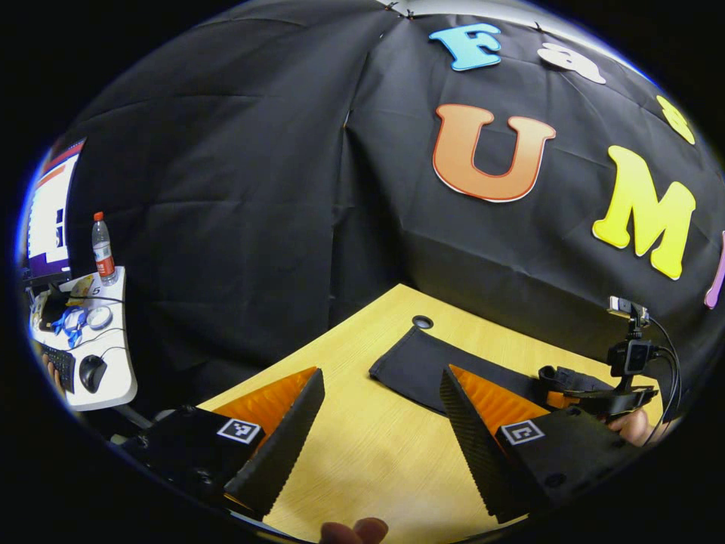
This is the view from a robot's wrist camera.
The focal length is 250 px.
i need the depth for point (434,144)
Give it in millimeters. The range from the camera to point (434,144) is 532 millimeters.
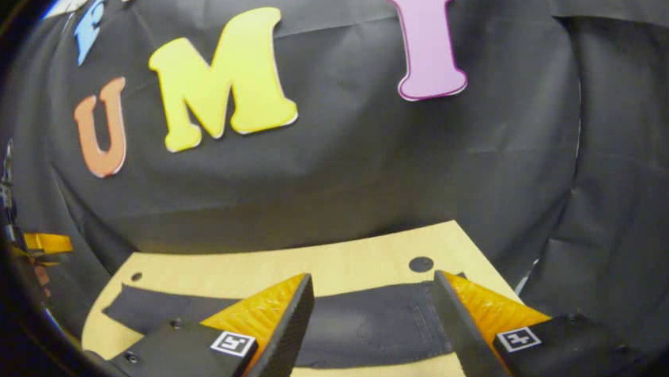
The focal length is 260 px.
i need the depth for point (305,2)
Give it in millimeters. The range from the camera to point (305,2) is 438 millimeters.
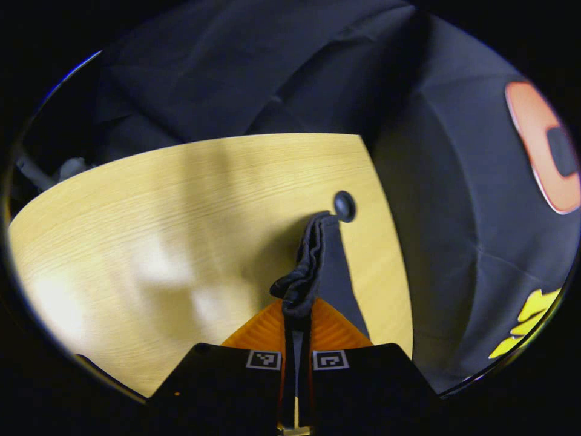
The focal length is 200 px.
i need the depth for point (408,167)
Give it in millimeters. The range from the camera to point (408,167) is 314 millimeters.
